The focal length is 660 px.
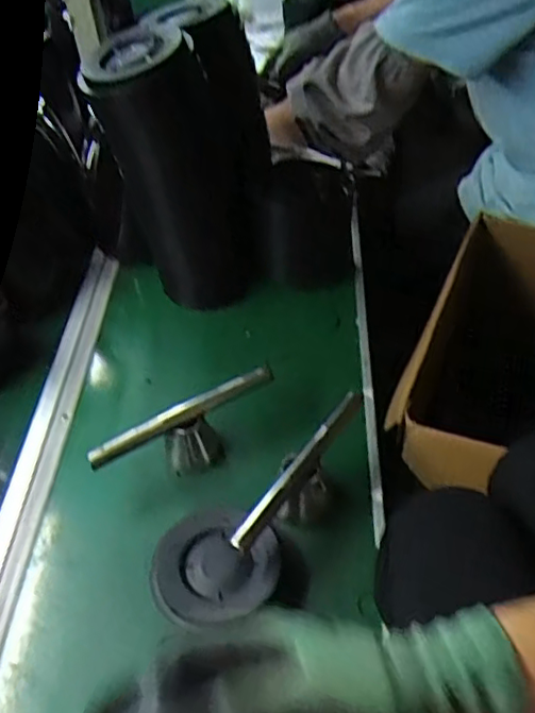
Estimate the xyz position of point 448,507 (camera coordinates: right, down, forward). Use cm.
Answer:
(15.8, 13.2, 57.8)

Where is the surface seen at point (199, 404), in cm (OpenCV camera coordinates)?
(-6.8, 4.8, 66.2)

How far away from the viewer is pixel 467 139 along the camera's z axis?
97.4 centimetres

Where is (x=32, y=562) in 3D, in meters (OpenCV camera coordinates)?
(-0.220, 0.193, 0.613)

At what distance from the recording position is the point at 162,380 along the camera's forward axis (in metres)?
0.762

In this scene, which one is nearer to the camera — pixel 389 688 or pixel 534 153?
pixel 389 688

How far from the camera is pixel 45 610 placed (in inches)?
22.81

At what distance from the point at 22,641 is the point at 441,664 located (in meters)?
0.407

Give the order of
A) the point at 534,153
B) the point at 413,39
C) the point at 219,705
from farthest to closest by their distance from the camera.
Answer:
the point at 534,153 → the point at 413,39 → the point at 219,705

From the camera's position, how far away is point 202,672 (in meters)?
0.308

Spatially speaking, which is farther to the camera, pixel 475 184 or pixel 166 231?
pixel 475 184

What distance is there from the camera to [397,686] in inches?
11.35

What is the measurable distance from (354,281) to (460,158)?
29.3cm

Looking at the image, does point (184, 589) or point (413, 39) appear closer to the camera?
point (184, 589)

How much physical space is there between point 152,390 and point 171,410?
0.112 meters

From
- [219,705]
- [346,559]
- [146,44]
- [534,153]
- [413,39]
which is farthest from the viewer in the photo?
[534,153]

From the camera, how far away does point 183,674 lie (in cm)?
31.1

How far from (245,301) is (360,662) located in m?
0.602

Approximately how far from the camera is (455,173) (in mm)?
1041

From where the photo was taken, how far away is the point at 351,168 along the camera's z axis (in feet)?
3.169

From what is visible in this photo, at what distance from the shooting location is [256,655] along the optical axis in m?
0.297

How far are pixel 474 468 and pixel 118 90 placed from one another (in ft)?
1.753

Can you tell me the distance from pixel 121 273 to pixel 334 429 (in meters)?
0.462
